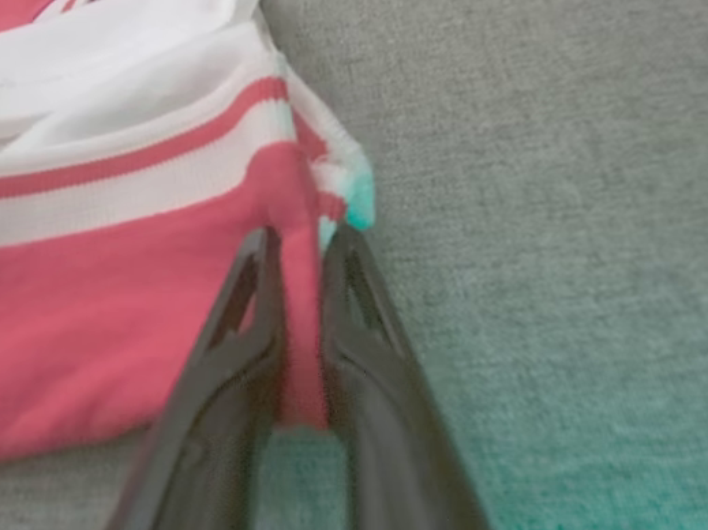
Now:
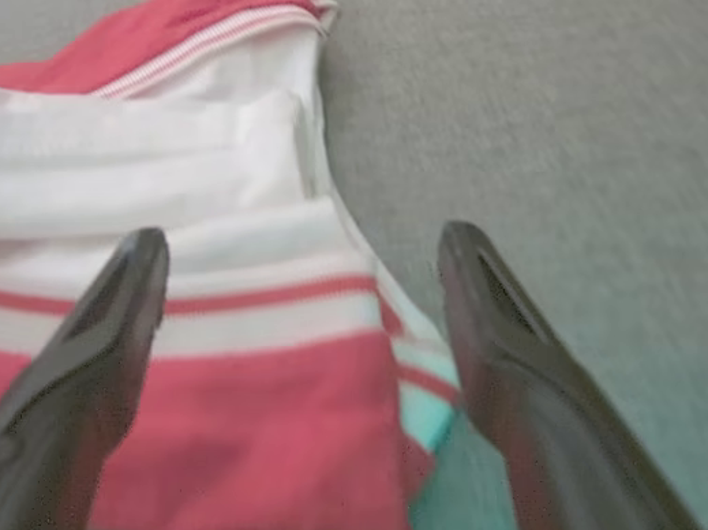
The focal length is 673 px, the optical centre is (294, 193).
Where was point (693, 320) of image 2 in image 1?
out of view
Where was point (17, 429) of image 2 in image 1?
on the gripper
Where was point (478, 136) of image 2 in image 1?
[474, 110]
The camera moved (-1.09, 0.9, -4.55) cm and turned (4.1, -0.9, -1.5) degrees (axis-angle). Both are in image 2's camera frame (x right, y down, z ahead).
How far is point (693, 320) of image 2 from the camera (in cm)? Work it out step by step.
Same point in image 1: out of view, so can't triangulate
Depth ≈ 13.0 cm
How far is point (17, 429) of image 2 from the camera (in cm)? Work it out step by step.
Same point in image 1: it moves with the camera, so can't triangulate
Depth ≈ 7.2 cm
